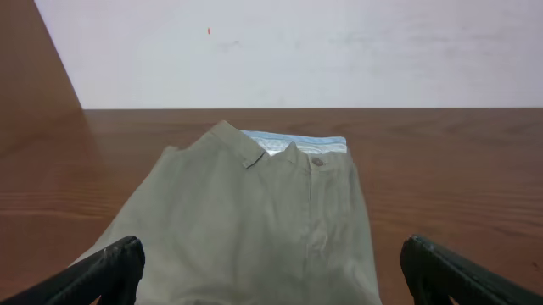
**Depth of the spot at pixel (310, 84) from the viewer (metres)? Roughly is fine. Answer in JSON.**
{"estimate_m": 0.59}

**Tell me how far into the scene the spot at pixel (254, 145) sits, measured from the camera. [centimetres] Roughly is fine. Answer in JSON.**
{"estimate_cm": 41}

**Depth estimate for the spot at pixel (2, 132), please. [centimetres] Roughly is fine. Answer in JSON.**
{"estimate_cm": 51}

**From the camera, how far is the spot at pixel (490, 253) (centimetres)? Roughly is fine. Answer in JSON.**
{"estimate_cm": 28}

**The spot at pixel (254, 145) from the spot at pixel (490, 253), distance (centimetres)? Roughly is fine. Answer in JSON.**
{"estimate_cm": 30}

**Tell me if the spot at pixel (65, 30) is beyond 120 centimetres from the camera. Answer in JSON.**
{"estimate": false}

